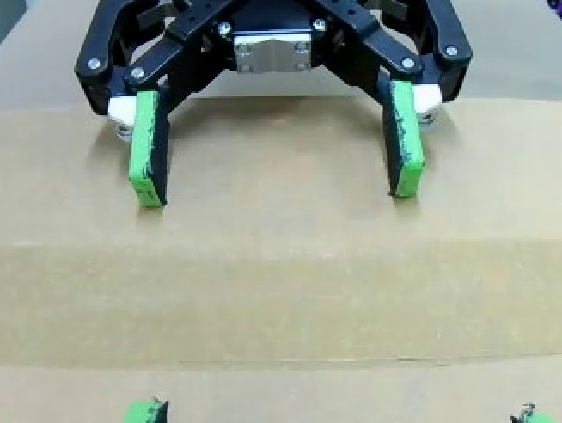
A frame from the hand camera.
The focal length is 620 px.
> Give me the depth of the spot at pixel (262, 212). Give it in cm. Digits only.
22.1
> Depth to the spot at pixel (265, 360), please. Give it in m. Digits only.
0.173
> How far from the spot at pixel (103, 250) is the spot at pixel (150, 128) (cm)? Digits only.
4.6
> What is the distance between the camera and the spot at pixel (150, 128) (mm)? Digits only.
216
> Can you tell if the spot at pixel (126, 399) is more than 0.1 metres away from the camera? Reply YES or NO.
YES.
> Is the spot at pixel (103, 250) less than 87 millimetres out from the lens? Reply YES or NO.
NO.
